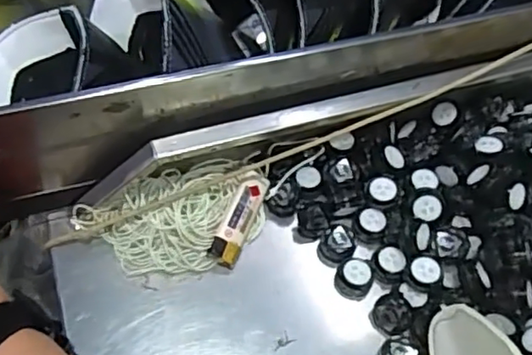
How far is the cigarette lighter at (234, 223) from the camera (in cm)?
48.2
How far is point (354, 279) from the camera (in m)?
0.45
